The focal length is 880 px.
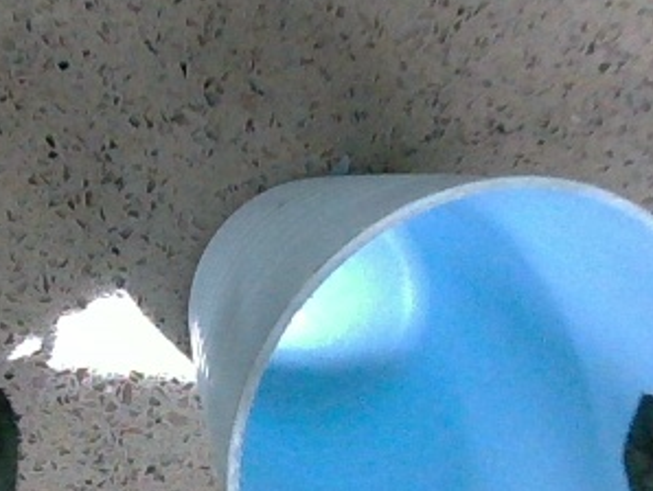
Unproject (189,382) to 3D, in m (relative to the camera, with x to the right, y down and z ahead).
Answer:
(-0.031, 0.031, 0.195)

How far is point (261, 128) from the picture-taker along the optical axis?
191 mm

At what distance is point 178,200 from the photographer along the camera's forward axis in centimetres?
18.7

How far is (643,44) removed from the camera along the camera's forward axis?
21.9 centimetres

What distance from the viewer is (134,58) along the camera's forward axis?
0.589 feet

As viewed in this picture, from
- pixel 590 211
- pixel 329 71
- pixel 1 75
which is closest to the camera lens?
pixel 590 211

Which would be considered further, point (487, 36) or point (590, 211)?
point (487, 36)

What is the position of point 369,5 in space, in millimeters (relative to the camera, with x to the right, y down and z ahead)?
(9, -52, 195)

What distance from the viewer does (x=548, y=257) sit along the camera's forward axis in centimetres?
15.0

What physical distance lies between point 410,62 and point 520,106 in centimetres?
2.9

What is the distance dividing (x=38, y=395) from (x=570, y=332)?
11.0 centimetres

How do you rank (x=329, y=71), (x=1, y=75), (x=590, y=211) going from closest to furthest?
(x=590, y=211) → (x=1, y=75) → (x=329, y=71)

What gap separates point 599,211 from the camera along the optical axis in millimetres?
126

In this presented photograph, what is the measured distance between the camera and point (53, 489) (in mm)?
189

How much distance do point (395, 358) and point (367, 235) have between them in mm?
93

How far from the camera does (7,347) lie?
0.180 meters

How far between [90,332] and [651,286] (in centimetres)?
11.2

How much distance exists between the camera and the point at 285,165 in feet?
0.637

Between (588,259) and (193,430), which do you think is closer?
(588,259)

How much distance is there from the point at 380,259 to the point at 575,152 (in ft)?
0.185

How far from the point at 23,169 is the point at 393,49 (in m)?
0.085

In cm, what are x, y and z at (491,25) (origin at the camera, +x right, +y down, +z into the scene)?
(3.7, -5.0, 20.4)
